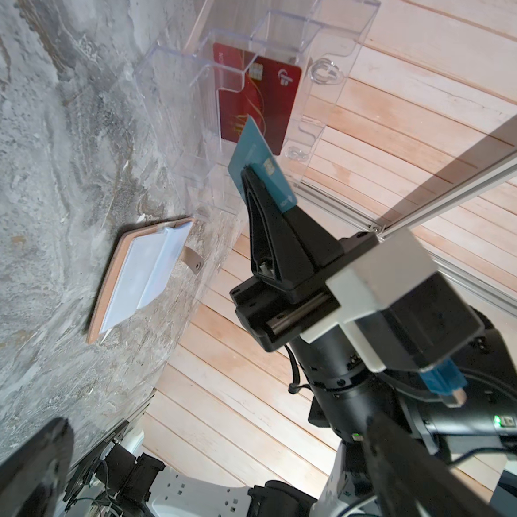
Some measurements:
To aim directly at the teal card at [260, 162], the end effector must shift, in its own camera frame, up.
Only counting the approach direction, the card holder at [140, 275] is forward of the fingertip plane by 18.5cm.
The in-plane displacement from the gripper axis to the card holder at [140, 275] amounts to 7.3cm left and 5.6cm down.
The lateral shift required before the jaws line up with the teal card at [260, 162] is 2.8cm right.
